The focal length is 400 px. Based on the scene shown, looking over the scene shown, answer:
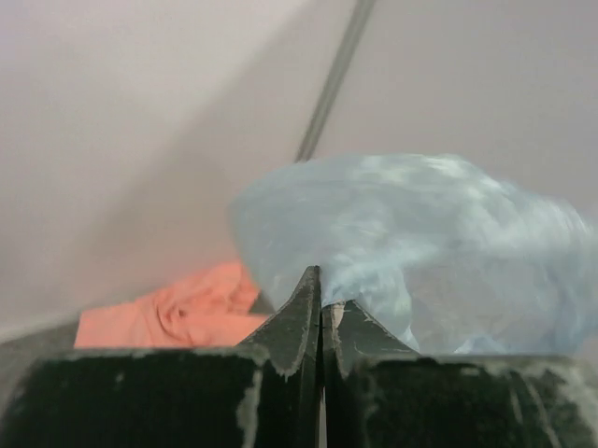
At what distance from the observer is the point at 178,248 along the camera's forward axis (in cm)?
91.3

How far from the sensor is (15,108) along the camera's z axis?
1.821ft

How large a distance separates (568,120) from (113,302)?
3.074ft

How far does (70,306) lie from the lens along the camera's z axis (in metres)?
0.798

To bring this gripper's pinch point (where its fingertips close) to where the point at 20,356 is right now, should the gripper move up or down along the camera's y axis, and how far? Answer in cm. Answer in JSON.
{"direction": "down", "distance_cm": 19.8}

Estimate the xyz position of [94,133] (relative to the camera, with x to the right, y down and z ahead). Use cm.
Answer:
(-31.4, -13.9, 64.4)

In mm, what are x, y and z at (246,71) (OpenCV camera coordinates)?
(-98, -287, 768)

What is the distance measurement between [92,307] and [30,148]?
359mm

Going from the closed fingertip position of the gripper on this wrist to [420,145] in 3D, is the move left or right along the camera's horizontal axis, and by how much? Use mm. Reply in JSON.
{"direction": "right", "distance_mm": 248}

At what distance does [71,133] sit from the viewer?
24.43 inches

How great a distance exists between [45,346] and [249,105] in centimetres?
57.0

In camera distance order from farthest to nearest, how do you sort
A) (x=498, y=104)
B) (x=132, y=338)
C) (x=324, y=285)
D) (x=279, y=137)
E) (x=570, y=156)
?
(x=279, y=137) → (x=132, y=338) → (x=498, y=104) → (x=570, y=156) → (x=324, y=285)

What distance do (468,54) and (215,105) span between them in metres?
0.491

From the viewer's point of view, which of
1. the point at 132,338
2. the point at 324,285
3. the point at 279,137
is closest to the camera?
the point at 324,285

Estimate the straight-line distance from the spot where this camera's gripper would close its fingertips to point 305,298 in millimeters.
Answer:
40

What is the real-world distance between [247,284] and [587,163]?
0.764m

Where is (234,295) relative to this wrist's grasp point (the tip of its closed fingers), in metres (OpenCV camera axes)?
(-0.159, 0.149, 0.810)

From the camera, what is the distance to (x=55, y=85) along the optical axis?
57.1 centimetres

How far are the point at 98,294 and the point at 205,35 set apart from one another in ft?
1.760

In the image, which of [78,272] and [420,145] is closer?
[78,272]

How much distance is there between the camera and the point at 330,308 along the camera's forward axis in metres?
0.102

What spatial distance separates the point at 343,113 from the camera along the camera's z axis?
3.134 feet

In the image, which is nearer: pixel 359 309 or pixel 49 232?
pixel 359 309

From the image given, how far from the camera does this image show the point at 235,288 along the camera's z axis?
96.6 cm

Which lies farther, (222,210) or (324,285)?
(222,210)

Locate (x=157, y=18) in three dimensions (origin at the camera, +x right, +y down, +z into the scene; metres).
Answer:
(-0.207, -0.303, 0.607)

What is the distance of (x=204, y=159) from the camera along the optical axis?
2.689 feet
